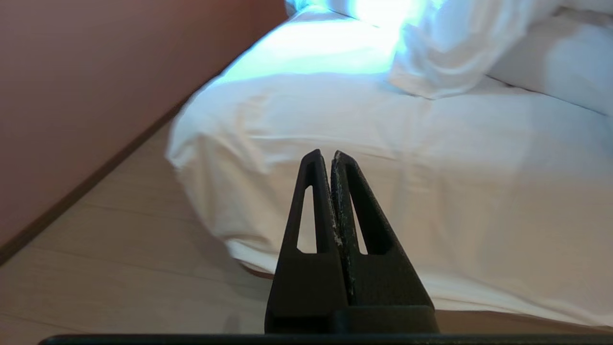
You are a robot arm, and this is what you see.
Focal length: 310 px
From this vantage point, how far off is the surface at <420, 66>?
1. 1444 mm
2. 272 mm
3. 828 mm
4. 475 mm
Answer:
4
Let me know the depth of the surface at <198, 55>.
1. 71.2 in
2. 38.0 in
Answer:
1
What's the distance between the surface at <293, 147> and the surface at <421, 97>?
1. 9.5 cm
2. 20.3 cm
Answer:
2
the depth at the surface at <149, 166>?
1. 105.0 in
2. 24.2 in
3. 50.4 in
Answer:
3
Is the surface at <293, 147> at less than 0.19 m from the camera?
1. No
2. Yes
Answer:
1
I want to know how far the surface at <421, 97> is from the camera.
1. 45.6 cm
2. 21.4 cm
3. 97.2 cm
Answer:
1
